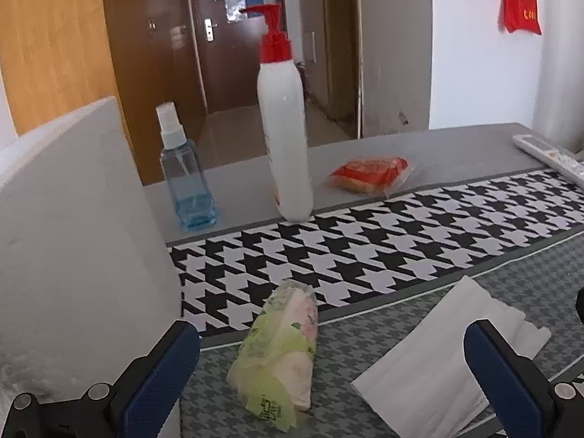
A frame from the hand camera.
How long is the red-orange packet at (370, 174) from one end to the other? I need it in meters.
Somewhere around 0.085 meters.

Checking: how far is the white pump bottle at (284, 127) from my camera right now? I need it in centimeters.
It's roughly 25.1 centimeters from the lens.

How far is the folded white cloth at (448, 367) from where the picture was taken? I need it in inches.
Close to 6.4 inches.

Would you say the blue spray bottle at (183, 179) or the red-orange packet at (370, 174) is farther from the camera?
The more distant is the red-orange packet.

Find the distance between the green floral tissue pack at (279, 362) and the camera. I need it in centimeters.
I'd estimate 15.3 centimeters.

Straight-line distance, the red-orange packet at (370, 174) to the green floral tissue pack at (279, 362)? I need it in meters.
Best guess: 0.226 meters.

